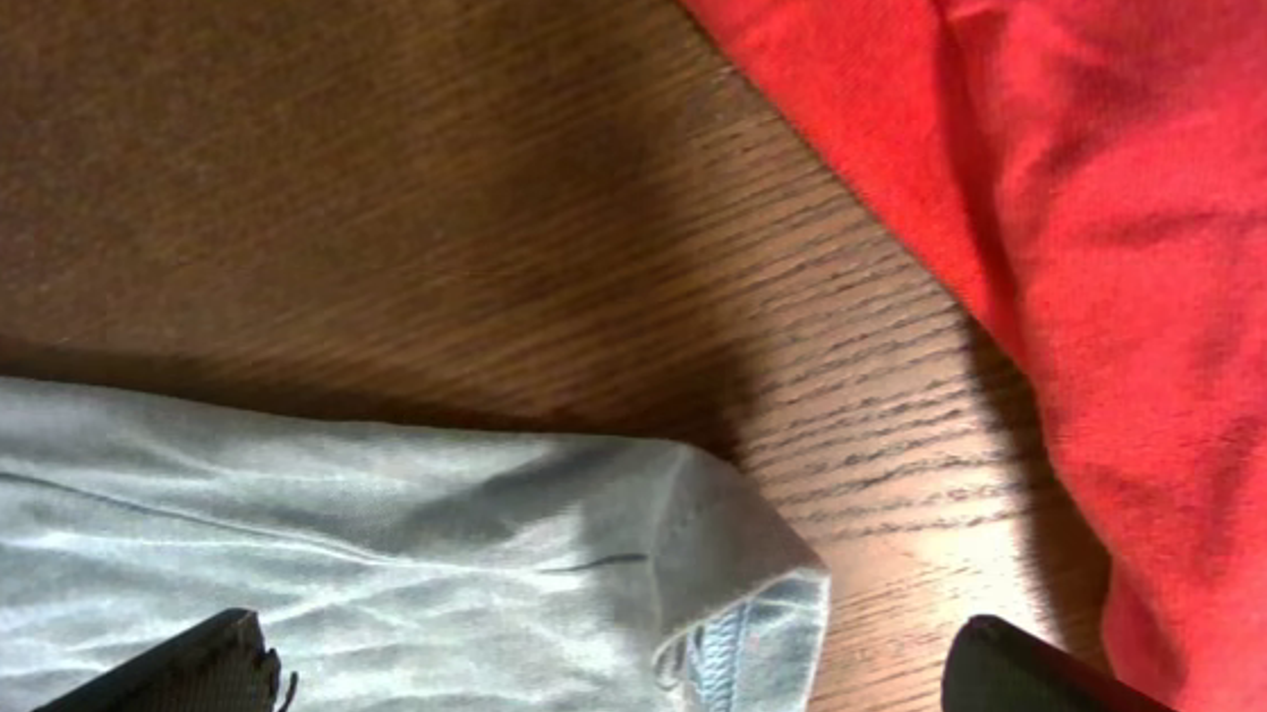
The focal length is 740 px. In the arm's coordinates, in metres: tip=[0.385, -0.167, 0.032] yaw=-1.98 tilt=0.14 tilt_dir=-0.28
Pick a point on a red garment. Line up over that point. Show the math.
Red garment: pixel (1075, 125)
Spot straight below the gripper: (612, 512)
Offset right in the image ≈ 0.061 m
Offset up in the image ≈ 0.065 m
Image right, in the arm's axes = (cos(yaw), sin(yaw)) = (cos(-1.98), sin(-1.98)) = (-0.398, -0.917)
Image up, in the arm's axes = (-sin(yaw), cos(yaw)) = (0.917, -0.398)
Move = offset right × image right + offset up × image up = 0.061 × (-0.398, -0.917) + 0.065 × (0.917, -0.398) = (0.035, -0.082) m
New position = tip + move = (0.385, -0.167) + (0.035, -0.082) = (0.420, -0.249) m
Distance to move = √(0.035² + (-0.082)²) = 0.089 m
Lined up to begin with (within 0.02 m)? 0.089 ≥ 0.02, so no
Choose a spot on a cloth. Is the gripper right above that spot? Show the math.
Cloth: pixel (536, 597)
Spot straight below the gripper: (612, 512)
Offset right in the image ≈ -0.015 m
Offset up in the image ≈ -0.018 m
Image right, in the arm's axes = (cos(yaw), sin(yaw)) = (cos(-1.98), sin(-1.98)) = (-0.398, -0.917)
Image up, in the arm's axes = (-sin(yaw), cos(yaw)) = (0.917, -0.398)
Move = offset right × image right + offset up × image up = -0.015 × (-0.398, -0.917) + (-0.018) × (0.917, -0.398) = (-0.011, 0.021) m
New position = tip + move = (0.385, -0.167) + (-0.011, 0.021) = (0.374, -0.146) m
Distance to move = √((-0.011)² + 0.021²) = 0.024 m
Lined up (within 0.02 m)? 0.024 ≥ 0.02, so no
